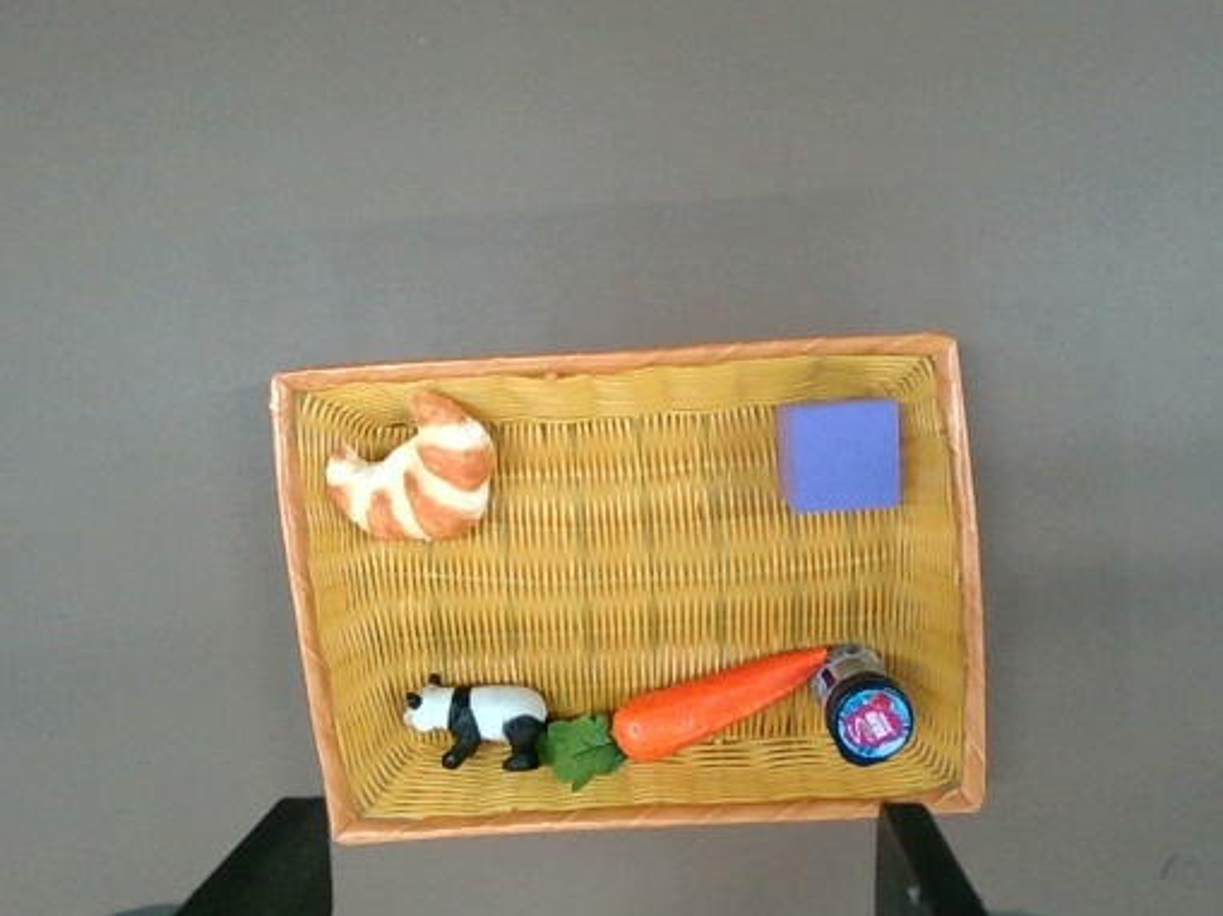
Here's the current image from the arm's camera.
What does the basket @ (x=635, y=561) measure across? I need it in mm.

279 mm

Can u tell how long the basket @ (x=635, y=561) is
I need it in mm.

399 mm

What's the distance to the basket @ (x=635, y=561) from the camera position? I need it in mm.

604 mm

